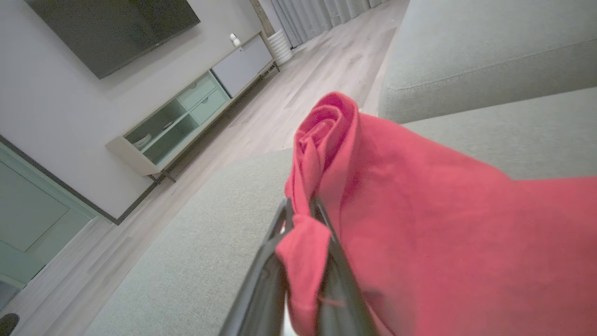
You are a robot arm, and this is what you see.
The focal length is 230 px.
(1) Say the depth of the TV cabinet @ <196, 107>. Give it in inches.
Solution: 79.4 inches
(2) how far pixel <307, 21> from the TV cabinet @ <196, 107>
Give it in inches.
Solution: 98.1 inches
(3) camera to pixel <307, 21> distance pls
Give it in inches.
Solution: 134.3 inches
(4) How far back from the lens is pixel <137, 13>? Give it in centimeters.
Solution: 185.5 centimeters
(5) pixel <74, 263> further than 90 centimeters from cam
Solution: yep
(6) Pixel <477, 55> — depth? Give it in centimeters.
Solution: 36.7 centimeters
